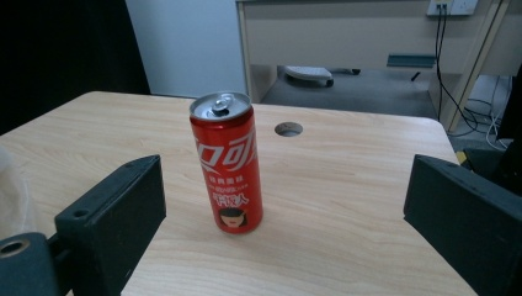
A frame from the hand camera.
What's the red can's width? Tell me briefly.
=> 5.2 cm, roughly.
What's the overall length of the red can? Tell me briefly.
=> Looks like 15.0 cm.
